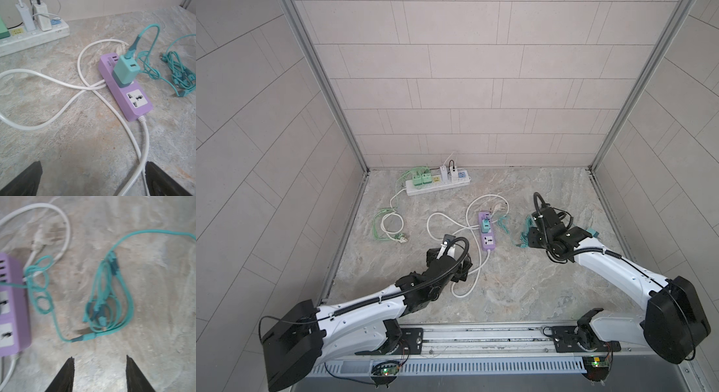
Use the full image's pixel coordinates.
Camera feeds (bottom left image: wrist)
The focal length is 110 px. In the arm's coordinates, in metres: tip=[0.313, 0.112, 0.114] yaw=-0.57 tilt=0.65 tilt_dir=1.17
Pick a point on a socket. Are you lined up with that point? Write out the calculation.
Socket: at (2, 336)
Spot straight below the gripper: (106, 342)
Gap right in the image ≈ -0.166 m
Gap up in the image ≈ 0.014 m
Image right, in the arm's axes = (cos(yaw), sin(yaw)) = (cos(-0.57), sin(-0.57)) = (0.842, -0.540)
Image up, in the arm's axes = (-sin(yaw), cos(yaw)) = (0.540, 0.842)
Move = gap right · image right + gap up · image up = -0.166 · (0.842, -0.540) + 0.014 · (0.540, 0.842) = (-0.132, 0.101) m
Goal = tip + move = (0.313, 0.112) + (-0.132, 0.101) = (0.181, 0.213) m
Distance to move = √((-0.132)² + 0.101²) = 0.166 m
Lined up (within 0.02 m)? 0.166 ≥ 0.02, so no
